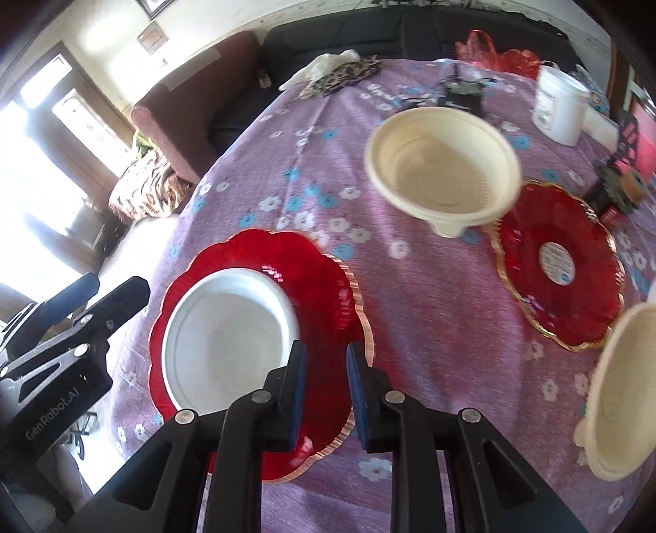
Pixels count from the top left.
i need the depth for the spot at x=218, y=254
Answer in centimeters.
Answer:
Close to 22 cm.
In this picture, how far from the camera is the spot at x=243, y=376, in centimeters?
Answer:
About 20 cm.
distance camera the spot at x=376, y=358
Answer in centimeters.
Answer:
Looks like 18 cm.
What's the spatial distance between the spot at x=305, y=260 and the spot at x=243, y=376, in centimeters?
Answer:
Looks like 11 cm.
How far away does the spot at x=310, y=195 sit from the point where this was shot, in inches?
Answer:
11 in, roughly.
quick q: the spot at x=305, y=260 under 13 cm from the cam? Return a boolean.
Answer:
False
